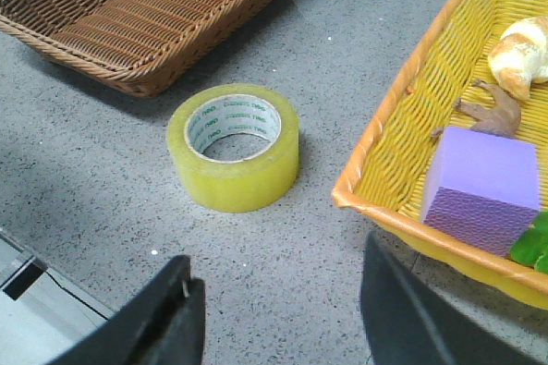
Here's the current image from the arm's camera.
Would moving right or moving left take the gripper away from the purple block located at (x=481, y=199)?
Left
Relative to the tape, is the purple block located at (x=481, y=199) on the left or the right in the image?
Right
Moving the croissant horizontally to reach the tape: right or left?
Left
Assuming the croissant stays put, should the tape be carried down or up in the picture to reach it?
Up
Toward the purple block located at (x=481, y=199), does the croissant need to move up or down in the image?
Down
